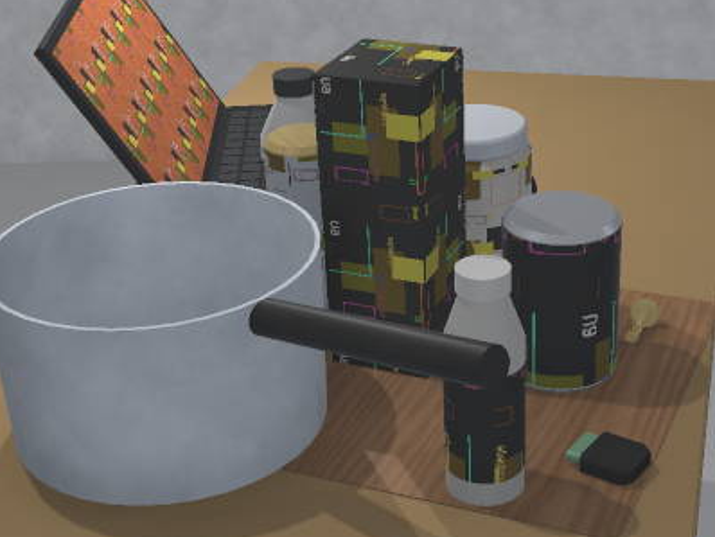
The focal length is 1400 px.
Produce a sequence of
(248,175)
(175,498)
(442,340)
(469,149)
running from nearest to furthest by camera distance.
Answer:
(442,340), (175,498), (469,149), (248,175)

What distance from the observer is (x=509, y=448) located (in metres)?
0.764

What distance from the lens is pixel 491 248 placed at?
0.962 meters

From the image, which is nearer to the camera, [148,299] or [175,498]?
[175,498]

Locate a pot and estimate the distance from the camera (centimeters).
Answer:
(187, 376), 75.9 centimeters

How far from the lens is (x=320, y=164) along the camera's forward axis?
864 mm

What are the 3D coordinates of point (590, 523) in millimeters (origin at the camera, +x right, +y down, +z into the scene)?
(127, 139, 758)

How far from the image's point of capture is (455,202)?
35.41 inches

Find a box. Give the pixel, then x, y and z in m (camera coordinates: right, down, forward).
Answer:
(392, 182), at (0.021, -0.052, 0.848)

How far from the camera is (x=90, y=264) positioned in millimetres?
922

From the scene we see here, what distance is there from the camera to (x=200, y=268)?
94.2cm

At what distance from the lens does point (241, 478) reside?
804 millimetres

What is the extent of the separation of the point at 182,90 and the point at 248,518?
0.568 m

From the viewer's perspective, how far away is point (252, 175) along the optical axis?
1.192m

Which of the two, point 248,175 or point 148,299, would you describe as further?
point 248,175

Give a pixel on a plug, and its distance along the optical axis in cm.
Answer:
(609, 457), 79.2 cm

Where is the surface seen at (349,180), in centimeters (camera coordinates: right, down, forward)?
(-0.5, -5.4, 86.1)

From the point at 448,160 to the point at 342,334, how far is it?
206mm

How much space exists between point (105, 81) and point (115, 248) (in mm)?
212

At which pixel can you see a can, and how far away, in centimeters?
[564, 286], 84.1 centimeters

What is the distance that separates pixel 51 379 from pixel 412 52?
0.295 meters
